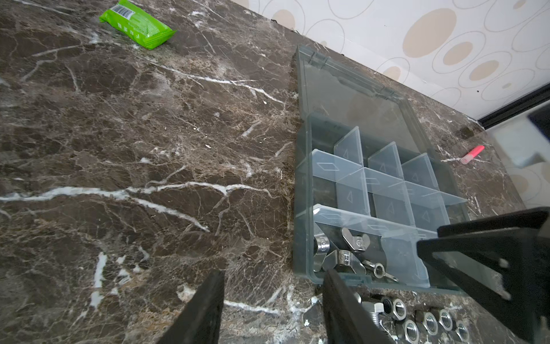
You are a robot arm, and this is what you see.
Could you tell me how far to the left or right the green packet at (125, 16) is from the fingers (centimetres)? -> 18.9 cm left
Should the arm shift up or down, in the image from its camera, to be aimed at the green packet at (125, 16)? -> Up
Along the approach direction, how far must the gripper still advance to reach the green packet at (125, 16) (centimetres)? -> 25.0 cm
